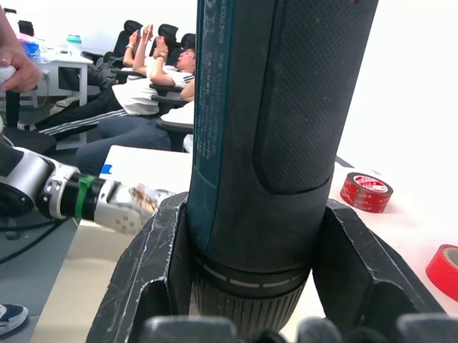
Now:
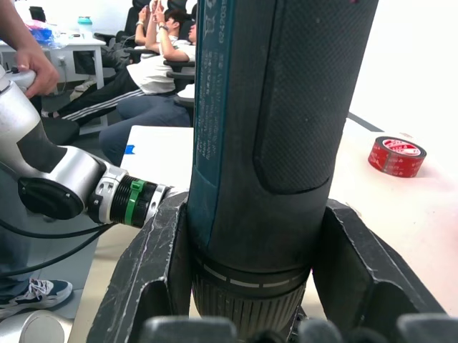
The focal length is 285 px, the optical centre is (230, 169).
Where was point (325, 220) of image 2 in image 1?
on the gripper
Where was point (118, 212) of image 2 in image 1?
moved
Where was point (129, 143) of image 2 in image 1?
[106, 163]
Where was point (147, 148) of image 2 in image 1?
[125, 169]
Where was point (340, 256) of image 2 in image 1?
on the gripper
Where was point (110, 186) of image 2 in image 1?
moved
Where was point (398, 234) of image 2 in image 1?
hidden
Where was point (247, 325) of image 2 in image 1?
on the gripper
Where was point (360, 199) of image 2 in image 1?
hidden
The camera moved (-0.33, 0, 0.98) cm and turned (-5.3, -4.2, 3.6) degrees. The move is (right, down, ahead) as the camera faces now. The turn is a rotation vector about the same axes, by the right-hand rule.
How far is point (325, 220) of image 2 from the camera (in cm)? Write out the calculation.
Same point in image 1: it moves with the camera, so can't triangulate
Estimated depth ≈ 7.8 cm
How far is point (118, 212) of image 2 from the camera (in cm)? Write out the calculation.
Same point in image 1: it moved, so can't triangulate
Estimated depth ≈ 30.2 cm
